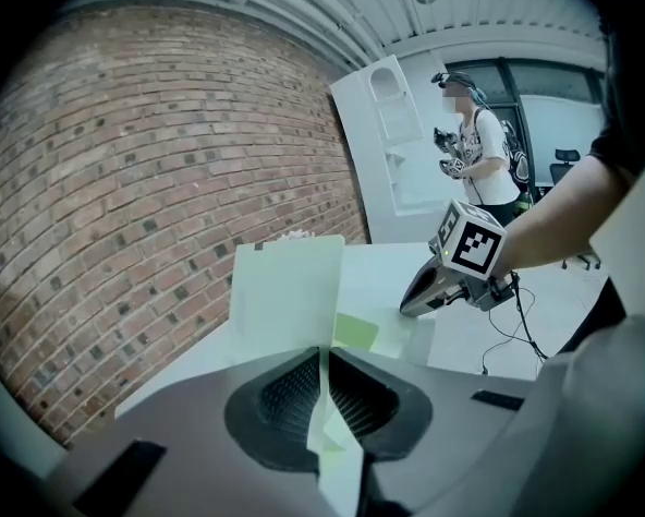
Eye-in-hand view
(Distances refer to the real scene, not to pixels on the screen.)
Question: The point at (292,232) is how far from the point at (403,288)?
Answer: 18.6 in

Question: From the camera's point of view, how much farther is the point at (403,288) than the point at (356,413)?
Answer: 14.2 in

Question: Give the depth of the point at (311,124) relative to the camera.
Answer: 35.6 in

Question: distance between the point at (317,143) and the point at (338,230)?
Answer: 23.6 in

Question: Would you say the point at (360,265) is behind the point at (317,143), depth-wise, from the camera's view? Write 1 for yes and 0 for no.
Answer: 0

